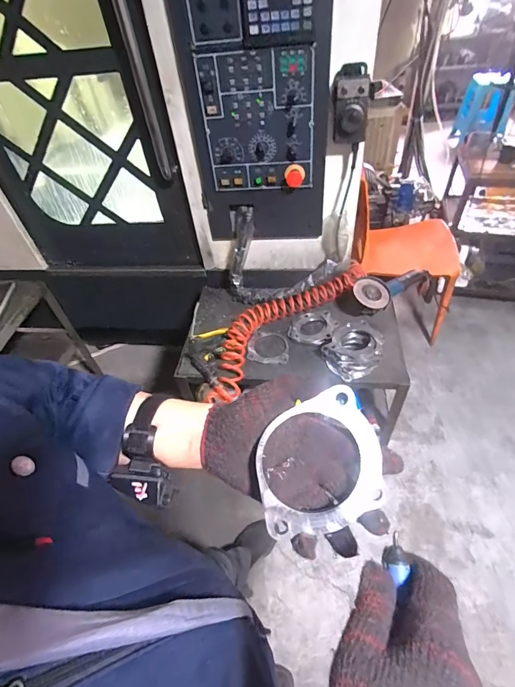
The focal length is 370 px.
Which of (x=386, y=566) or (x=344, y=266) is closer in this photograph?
(x=386, y=566)

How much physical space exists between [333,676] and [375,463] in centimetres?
15.7

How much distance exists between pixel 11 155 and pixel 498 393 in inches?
78.84

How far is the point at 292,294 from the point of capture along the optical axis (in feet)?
3.68

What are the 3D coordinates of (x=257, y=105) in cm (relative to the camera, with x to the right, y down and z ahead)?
(0.1, -53.7, 82.9)

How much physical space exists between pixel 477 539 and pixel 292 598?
65.8cm

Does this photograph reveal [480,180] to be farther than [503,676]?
Yes

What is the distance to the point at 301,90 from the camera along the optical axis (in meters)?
0.80

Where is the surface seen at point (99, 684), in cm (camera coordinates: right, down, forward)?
(-9.0, 19.4, 20.9)

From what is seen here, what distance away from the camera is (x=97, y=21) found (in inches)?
30.39

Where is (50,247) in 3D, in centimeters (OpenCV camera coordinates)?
(-70.5, -32.6, 125.0)

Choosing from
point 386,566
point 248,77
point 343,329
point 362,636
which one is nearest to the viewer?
point 362,636

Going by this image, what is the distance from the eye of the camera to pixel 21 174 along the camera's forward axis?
1.07m

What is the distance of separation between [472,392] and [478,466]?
0.34 metres

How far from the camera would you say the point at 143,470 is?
383 mm

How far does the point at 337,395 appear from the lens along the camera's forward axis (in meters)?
0.34

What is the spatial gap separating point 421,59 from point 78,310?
2086 mm

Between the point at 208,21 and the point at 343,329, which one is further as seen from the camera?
the point at 343,329

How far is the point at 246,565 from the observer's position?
3.844 ft

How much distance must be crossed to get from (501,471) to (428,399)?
1.275 ft

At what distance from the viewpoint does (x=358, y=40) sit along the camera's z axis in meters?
0.74

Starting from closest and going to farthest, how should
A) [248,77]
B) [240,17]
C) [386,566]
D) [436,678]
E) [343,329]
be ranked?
[436,678] < [386,566] < [240,17] < [248,77] < [343,329]

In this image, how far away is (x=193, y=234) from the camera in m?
1.16
